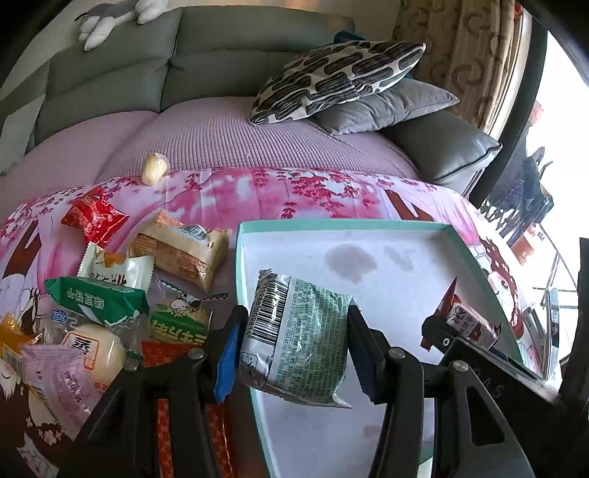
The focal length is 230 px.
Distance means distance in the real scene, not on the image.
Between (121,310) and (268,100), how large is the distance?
0.479m

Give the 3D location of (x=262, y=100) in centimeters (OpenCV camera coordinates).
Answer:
(-6.9, -34.1, 41.9)

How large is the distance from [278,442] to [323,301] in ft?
0.357

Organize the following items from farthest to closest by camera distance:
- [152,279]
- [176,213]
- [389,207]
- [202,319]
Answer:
[389,207] → [176,213] → [152,279] → [202,319]

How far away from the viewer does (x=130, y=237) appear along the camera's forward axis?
204 millimetres

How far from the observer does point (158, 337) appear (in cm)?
13.0

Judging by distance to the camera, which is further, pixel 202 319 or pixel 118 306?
pixel 202 319

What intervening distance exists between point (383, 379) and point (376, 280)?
0.164 m

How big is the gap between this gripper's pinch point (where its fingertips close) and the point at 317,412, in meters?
0.082

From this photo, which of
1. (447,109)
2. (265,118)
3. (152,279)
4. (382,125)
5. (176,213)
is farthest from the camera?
(447,109)

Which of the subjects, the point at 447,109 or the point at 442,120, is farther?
the point at 447,109

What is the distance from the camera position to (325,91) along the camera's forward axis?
37.7cm

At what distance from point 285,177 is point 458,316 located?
0.275 metres

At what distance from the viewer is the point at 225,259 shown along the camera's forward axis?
0.677 ft

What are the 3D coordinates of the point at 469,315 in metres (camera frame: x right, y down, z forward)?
(0.128, 0.045, 0.124)

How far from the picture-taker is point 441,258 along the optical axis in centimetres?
26.1

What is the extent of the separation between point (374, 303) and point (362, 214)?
13.3 centimetres

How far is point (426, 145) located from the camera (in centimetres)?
45.3

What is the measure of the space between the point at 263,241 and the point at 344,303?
0.122 m

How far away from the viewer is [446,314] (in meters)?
0.134

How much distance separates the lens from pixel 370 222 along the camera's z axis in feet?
0.778

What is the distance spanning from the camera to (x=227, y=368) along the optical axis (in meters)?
0.075

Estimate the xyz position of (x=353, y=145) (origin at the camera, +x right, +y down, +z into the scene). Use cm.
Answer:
(12.9, -23.4, 43.8)

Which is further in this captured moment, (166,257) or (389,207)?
(389,207)

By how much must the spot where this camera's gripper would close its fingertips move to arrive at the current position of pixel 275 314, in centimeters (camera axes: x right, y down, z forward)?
(-0.8, -0.7, -2.9)

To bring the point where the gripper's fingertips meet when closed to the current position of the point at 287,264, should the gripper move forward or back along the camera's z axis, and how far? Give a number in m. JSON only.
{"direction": "forward", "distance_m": 0.083}

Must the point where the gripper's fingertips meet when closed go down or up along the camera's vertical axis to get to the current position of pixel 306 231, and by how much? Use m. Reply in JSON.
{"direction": "up", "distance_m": 0.057}
